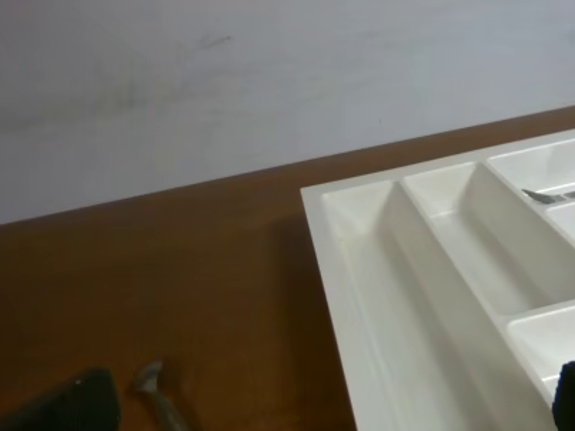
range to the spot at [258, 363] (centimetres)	33.4
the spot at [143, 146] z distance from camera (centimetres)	59.9
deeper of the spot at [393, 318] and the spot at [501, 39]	spot at [501, 39]
